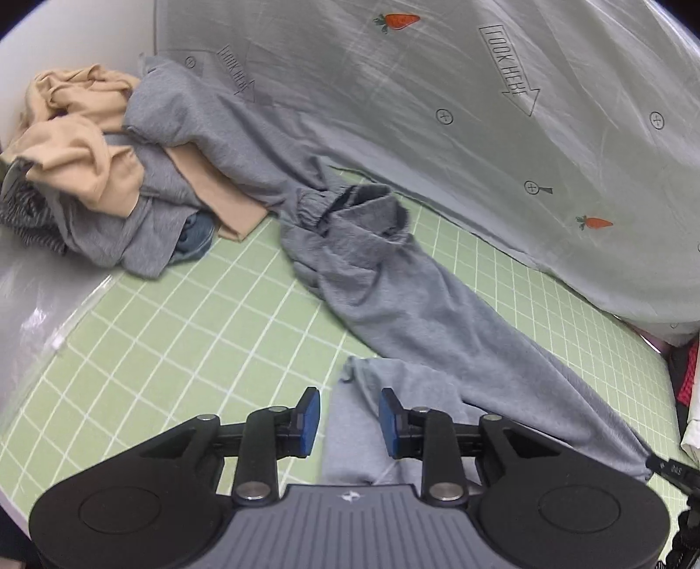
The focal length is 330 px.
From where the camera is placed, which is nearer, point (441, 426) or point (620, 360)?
point (441, 426)

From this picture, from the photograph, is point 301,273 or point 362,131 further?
point 362,131

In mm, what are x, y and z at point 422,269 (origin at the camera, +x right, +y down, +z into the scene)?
(91, -73, 399)

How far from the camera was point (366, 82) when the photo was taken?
0.43m

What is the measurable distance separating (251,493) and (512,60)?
54.9 cm

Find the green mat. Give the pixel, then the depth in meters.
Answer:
(184, 324), 0.319 meters

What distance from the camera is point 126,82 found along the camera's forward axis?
0.929 feet

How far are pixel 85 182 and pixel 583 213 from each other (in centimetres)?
73.4

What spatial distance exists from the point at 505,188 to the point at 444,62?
0.24 metres

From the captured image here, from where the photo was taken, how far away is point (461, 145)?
0.47 m

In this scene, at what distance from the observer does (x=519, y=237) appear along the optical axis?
0.57 meters

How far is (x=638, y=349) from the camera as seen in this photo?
1.862 feet

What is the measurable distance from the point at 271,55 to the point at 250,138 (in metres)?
0.17

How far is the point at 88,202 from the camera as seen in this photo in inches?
10.60

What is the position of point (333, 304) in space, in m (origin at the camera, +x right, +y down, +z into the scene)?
(-0.013, -0.026, 0.354)

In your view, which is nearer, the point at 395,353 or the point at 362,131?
the point at 395,353

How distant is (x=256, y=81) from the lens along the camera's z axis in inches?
18.27

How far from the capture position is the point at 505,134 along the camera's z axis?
42.9 centimetres
